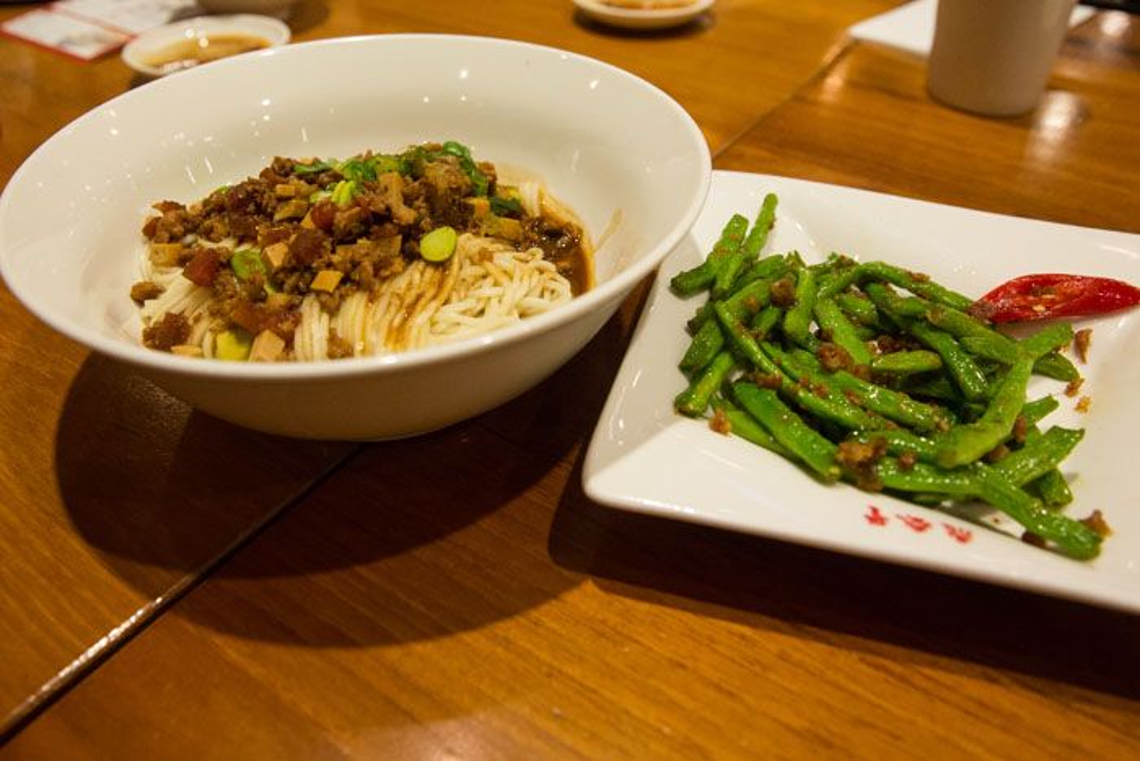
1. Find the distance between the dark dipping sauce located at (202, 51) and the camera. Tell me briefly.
I'd say 49.8 cm.
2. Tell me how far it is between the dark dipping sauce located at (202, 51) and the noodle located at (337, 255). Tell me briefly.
Roughly 26.7 cm.
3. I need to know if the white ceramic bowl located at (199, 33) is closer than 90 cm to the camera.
yes
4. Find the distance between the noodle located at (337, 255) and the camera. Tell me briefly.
Approximately 29.1 cm.
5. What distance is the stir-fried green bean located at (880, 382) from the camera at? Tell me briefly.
27.3 cm, roughly.
